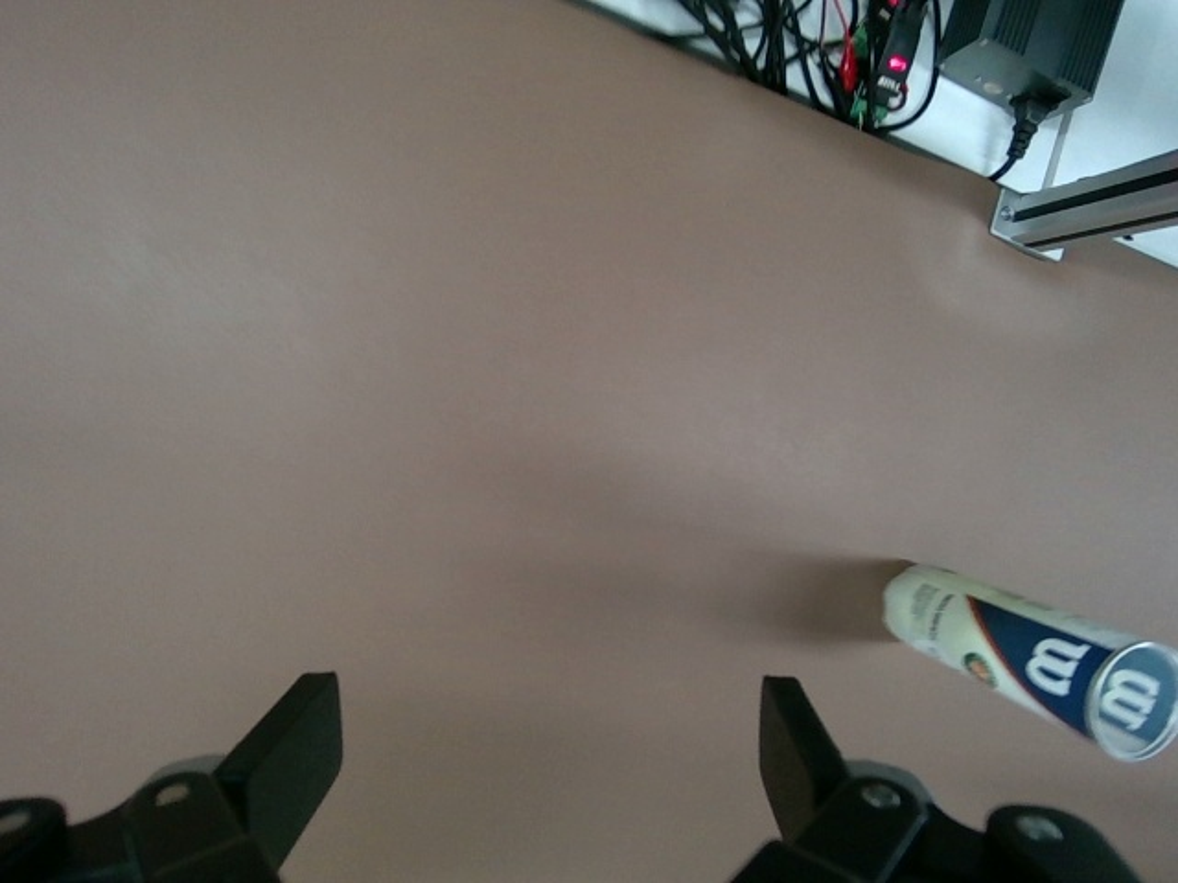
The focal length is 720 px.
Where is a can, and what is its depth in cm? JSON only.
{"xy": [1094, 679], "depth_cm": 43.4}
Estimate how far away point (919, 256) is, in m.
0.616
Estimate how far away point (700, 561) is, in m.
0.588
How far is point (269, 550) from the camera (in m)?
0.503
